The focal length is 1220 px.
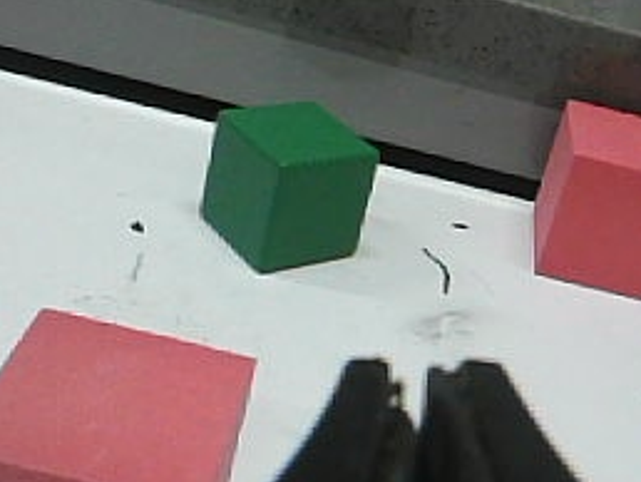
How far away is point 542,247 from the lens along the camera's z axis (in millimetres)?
516

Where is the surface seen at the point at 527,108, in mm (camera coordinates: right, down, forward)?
(97, -62, 561)

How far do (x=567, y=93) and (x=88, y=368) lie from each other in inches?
12.32

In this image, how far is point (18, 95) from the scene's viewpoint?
566 millimetres

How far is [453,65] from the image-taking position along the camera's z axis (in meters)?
0.557

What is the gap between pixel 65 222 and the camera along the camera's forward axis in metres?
0.483

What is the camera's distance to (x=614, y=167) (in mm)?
489

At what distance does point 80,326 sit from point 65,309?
0.113m

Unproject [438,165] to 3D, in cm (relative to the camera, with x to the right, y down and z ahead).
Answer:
(5.7, -3.7, 58.7)

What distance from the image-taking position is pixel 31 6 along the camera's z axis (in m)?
0.577

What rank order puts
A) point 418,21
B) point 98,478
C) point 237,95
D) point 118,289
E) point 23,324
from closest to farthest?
point 98,478
point 23,324
point 118,289
point 418,21
point 237,95

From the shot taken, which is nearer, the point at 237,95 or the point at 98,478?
the point at 98,478

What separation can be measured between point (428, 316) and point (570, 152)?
0.307 ft

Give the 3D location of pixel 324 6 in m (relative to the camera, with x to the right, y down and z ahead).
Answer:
(0.002, -0.107, 0.552)

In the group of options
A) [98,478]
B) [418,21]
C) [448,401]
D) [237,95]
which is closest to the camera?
[448,401]

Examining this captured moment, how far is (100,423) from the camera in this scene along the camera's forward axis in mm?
296

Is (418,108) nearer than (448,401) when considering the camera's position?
No

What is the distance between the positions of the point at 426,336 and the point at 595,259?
94mm

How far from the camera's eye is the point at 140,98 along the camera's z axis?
1.946ft

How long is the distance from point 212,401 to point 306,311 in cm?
15.4

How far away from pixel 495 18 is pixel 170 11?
5.92 inches

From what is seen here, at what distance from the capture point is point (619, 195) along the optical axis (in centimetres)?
49.4

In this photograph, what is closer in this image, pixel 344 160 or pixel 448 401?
pixel 448 401
